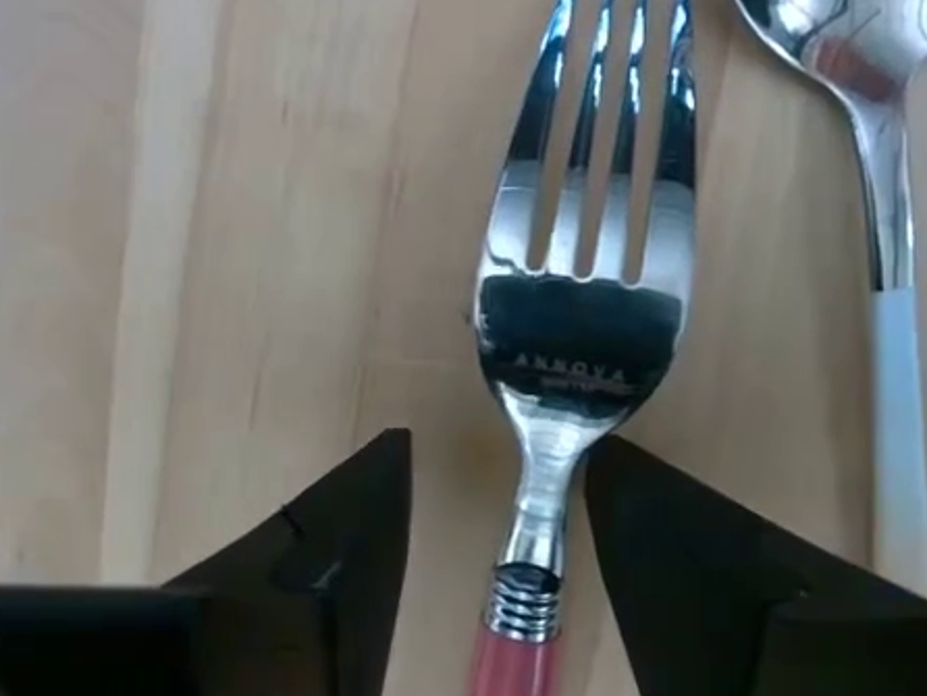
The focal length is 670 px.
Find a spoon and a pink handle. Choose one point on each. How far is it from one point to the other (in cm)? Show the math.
Spoon: at (853, 21), depth ≈ 9.0 cm
Pink handle: at (514, 663), depth ≈ 9.9 cm
Offset across the image ≈ 10.2 cm
Depth offset = 9.9 - 9.0 = 0.9 cm
Total distance = √(offset across the image² + depth offset²) = √(10.2² + 0.9²) = 10.2 cm
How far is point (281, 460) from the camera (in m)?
0.119
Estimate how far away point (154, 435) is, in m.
0.124
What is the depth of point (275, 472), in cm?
12.0
